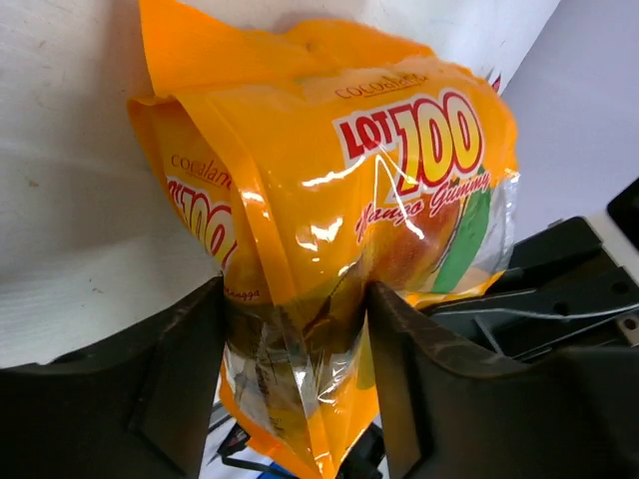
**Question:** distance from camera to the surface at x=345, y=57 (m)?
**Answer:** about 0.152 m

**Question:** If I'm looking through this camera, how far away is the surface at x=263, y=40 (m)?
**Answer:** about 0.132 m

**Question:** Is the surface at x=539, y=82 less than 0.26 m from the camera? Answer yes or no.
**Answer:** no

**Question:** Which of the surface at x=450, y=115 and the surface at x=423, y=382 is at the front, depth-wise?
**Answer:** the surface at x=423, y=382

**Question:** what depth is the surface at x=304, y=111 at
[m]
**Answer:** about 0.109 m

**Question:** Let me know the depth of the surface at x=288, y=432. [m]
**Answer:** about 0.145 m

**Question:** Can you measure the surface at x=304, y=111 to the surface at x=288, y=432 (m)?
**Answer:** about 0.113 m

